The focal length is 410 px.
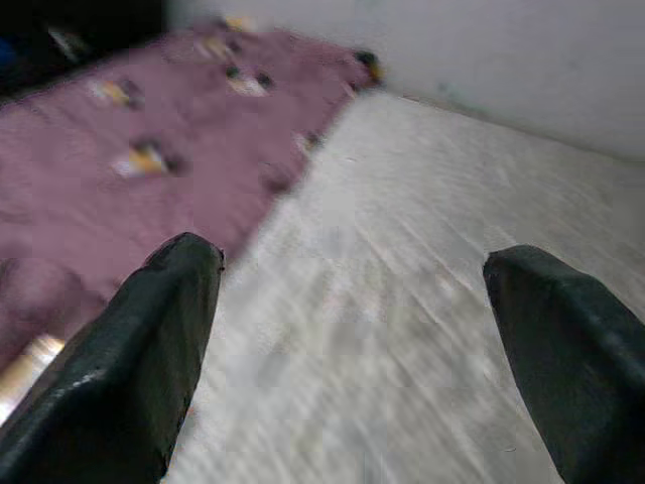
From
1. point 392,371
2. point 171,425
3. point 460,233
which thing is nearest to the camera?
point 171,425

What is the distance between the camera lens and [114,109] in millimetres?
885

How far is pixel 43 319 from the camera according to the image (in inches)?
16.80

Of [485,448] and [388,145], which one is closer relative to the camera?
[485,448]

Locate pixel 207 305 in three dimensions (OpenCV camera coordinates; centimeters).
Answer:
(-2.6, 1.5, 9.3)

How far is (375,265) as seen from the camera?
0.67 m

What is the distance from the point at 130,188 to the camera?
681 millimetres

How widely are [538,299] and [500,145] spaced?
1205mm

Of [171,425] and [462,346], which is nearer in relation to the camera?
[171,425]

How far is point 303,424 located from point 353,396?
6.9 cm

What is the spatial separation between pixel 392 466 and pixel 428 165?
706 mm

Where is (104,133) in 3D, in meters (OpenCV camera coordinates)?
(-0.431, -0.208, 0.811)

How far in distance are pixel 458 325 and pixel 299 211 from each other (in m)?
0.33

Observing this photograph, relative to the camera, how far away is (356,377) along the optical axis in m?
0.51

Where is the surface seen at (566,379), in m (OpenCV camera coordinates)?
(0.042, 0.024, 0.071)

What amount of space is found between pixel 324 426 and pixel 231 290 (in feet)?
0.73

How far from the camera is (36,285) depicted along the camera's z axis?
43.6 centimetres

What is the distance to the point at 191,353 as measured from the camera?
0.08 metres

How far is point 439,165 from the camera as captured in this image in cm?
98.7

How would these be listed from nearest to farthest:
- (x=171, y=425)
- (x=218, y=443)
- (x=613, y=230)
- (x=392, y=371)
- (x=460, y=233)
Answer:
(x=171, y=425), (x=218, y=443), (x=392, y=371), (x=460, y=233), (x=613, y=230)

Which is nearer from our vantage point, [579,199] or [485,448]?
[485,448]

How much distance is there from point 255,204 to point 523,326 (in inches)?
25.27

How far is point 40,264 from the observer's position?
45.9 centimetres
